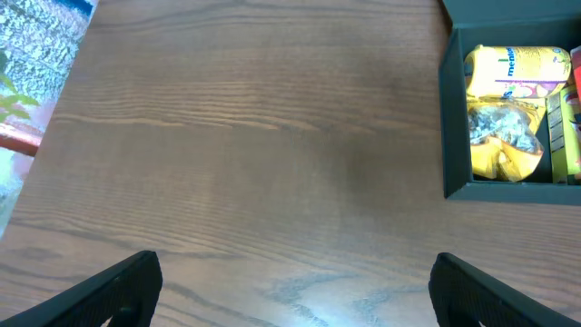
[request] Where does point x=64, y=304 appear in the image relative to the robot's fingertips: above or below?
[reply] In the image, point x=64, y=304 is below the robot's fingertips.
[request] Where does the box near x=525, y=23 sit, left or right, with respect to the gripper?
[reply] Hmm, right.
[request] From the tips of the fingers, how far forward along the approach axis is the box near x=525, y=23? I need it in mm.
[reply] 276 mm forward.
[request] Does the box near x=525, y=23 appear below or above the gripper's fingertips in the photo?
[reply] The box near x=525, y=23 appears above the gripper's fingertips in the photo.
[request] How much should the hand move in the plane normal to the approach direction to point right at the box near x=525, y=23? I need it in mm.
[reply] Move the gripper 248 mm right and 70 mm up.
